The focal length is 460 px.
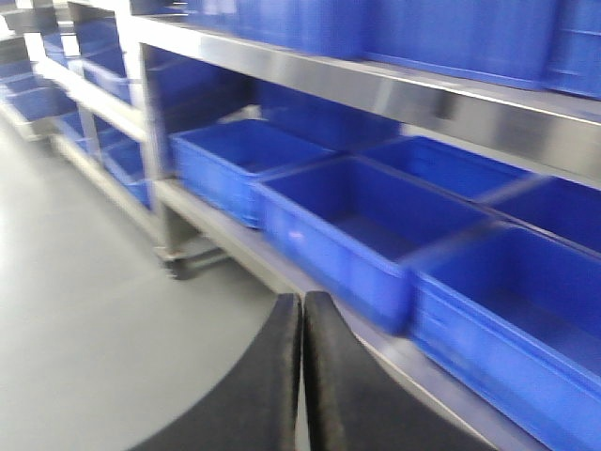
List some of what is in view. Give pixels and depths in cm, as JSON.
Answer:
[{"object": "blue bin", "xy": [365, 225], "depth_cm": 128.1}]

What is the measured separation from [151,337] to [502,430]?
1.066 meters

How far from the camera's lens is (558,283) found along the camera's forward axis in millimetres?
927

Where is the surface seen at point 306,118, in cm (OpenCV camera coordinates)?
(2.2, -28.9, 146.0)

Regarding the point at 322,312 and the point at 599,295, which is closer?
the point at 322,312

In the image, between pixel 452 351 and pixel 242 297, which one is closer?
pixel 452 351

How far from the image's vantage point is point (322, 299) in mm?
113

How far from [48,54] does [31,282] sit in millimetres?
1183

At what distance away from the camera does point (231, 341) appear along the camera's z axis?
1.435m

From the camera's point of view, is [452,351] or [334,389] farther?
[452,351]

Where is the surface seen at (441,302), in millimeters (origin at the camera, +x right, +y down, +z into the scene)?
(238, 153, 781)

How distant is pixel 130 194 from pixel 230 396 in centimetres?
193.9

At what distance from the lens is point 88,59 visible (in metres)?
1.865

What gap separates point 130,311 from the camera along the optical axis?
5.115 ft

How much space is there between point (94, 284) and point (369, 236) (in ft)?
3.437

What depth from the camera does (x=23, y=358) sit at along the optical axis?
4.488ft

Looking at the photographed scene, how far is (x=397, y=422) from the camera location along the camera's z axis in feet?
0.209

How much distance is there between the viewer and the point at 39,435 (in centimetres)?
114.0
